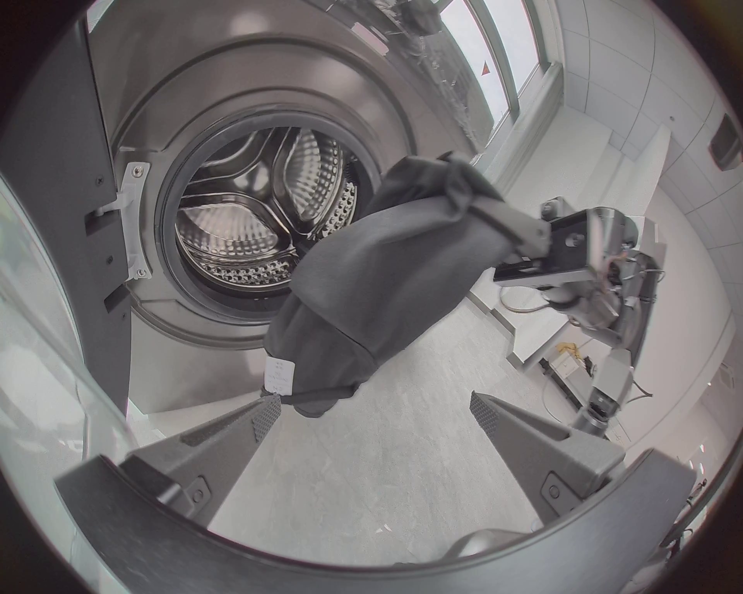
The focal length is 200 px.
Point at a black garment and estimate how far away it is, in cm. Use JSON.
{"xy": [388, 275], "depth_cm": 12.1}
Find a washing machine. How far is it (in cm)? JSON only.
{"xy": [282, 168], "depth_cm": 40.8}
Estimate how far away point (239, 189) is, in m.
0.384
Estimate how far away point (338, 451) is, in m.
0.469
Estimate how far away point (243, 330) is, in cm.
31.2
